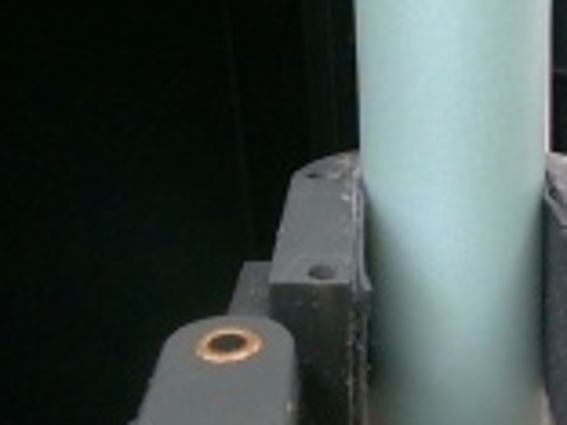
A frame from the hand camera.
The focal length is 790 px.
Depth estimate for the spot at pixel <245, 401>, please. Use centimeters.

7

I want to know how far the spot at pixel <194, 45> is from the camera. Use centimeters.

134

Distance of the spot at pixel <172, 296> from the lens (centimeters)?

142

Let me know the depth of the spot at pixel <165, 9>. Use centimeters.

129

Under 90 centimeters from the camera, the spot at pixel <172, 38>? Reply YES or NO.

NO.

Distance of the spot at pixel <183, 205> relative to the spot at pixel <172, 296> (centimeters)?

16

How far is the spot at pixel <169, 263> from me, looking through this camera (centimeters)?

140

